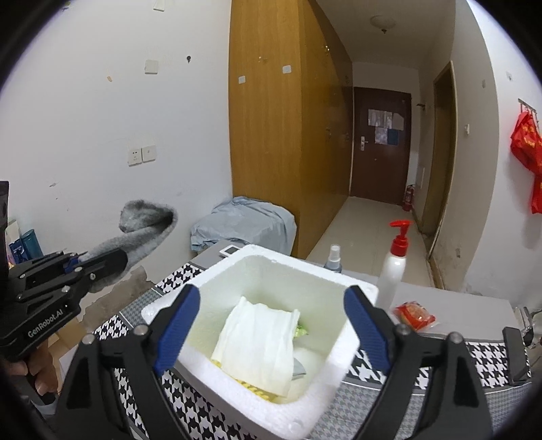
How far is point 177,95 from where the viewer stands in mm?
965

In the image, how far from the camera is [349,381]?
0.753ft

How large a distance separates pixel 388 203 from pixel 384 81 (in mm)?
2241

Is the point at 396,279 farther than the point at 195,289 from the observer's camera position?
Yes

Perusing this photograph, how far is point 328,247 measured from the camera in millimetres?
2039

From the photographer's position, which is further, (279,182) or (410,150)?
(410,150)

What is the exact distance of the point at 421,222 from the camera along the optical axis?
2.22 metres

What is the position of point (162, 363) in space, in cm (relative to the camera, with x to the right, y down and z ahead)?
(-4.4, 5.4, 6.3)

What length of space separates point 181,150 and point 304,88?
0.89m

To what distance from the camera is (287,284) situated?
0.25 metres

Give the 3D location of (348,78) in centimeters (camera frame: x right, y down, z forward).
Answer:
(115.2, -229.0, 233.6)

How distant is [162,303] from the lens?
0.18m

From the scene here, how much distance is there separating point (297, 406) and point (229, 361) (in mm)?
110

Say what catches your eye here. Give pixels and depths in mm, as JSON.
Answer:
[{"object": "white cloth", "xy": [257, 342], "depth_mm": 210}, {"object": "white box", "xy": [339, 369], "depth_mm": 116}]

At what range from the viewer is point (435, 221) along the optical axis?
2047 millimetres

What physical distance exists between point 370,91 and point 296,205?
2955mm

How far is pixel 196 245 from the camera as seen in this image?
1270 millimetres

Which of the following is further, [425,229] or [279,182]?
[425,229]
